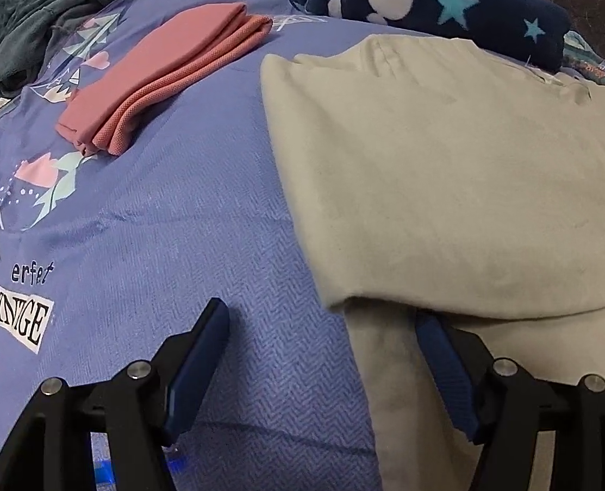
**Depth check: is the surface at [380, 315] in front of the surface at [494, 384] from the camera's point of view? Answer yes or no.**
No.

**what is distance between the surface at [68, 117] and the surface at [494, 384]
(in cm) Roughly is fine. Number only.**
50

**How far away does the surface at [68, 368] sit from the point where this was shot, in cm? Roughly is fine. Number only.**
12

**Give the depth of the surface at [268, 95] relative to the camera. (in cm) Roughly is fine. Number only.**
18

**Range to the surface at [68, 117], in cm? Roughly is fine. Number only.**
35

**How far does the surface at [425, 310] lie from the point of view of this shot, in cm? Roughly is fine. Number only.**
11

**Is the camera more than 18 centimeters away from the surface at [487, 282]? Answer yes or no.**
No.

